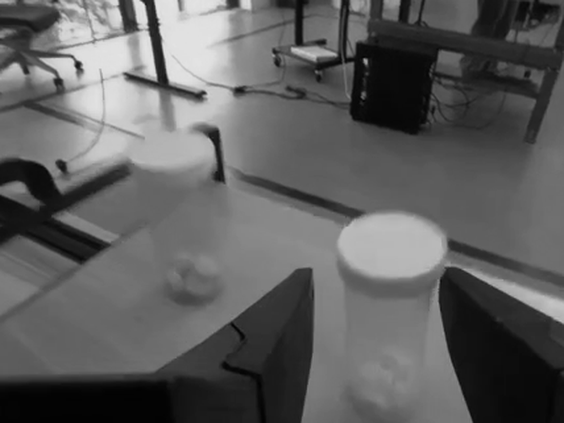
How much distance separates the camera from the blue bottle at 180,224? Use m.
0.15 metres or so.
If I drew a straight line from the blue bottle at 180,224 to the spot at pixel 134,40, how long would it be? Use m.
It comes to 4.30 metres.
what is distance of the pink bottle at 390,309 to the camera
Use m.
It's roughly 0.10 metres from the lens.
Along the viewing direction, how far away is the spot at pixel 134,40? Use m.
About 3.98 metres.
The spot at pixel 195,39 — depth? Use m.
Around 4.21 metres.
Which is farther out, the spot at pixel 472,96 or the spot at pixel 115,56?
Looks like the spot at pixel 115,56.
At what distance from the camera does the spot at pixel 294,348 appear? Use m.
I'd say 0.08 metres.
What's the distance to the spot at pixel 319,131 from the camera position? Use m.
Around 2.63 metres.
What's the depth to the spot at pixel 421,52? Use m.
The depth is 2.35 metres.
